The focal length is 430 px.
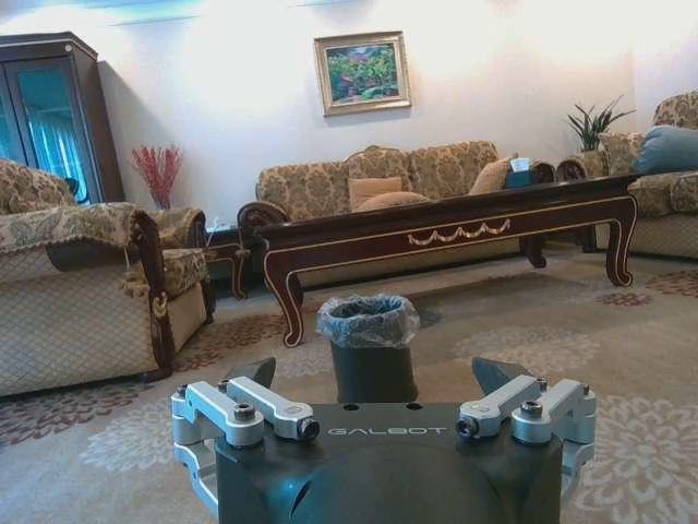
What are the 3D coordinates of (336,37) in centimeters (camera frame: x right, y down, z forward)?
(-12.8, -200.1, 371.7)

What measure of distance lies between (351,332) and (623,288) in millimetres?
1498

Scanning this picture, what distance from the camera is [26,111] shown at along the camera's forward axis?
10.457 ft

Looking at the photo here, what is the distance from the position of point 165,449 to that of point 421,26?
3.929 meters

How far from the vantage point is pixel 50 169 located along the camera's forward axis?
10.680ft

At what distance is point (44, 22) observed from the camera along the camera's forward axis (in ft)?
11.387

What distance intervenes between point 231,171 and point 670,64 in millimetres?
3944

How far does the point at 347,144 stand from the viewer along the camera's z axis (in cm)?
385.9

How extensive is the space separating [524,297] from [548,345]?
0.665 m

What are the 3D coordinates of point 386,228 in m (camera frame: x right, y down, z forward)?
(0.148, -0.163, 1.796)

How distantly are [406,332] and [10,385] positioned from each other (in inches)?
57.11

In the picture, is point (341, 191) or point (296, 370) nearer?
point (296, 370)

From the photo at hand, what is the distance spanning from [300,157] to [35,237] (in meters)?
2.677

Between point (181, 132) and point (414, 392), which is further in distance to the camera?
point (181, 132)

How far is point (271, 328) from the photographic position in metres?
2.178

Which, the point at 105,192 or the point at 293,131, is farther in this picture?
the point at 293,131

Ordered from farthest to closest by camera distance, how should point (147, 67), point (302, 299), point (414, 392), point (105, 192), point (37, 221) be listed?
point (147, 67) → point (105, 192) → point (302, 299) → point (37, 221) → point (414, 392)

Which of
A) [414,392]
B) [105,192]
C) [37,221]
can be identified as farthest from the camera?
[105,192]

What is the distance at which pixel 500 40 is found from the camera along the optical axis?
12.803ft

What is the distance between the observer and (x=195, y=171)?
146.57 inches

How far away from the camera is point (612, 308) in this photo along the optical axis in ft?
5.510

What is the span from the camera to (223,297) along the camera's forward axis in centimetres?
329.2

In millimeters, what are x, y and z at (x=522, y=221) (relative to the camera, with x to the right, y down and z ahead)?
(749, -204, 1871)
